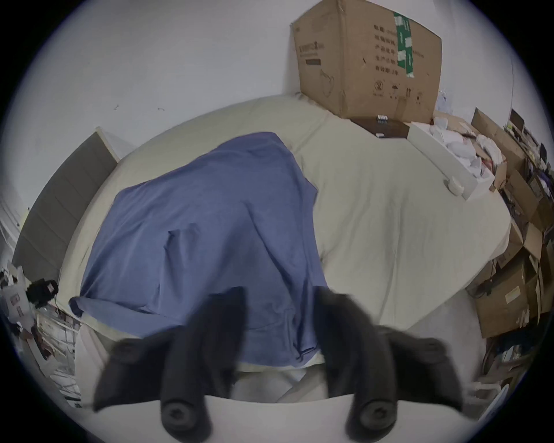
How much distance separates the camera from the point at x=390, y=157?
Options: 32cm | 17cm
32cm

farther from camera: the point at x=336, y=251 or the point at x=372, y=124?
Options: the point at x=336, y=251 | the point at x=372, y=124
the point at x=372, y=124

Could you check which is nearer to the camera, the point at x=288, y=250 or the point at x=394, y=98?
Options: the point at x=394, y=98 | the point at x=288, y=250
the point at x=288, y=250

How far off is the point at x=251, y=164 from whoever took this picture?
Options: 67cm | 33cm
33cm

Find the depth of the point at x=357, y=98.
Options: 78cm | 43cm
43cm

distance from the point at x=394, y=98 to the point at x=288, y=250?
Options: 35cm | 71cm | 18cm | 9cm
71cm

Tell me the distance between the point at x=357, y=98 and the point at x=336, y=251.
Options: 30cm | 56cm
56cm

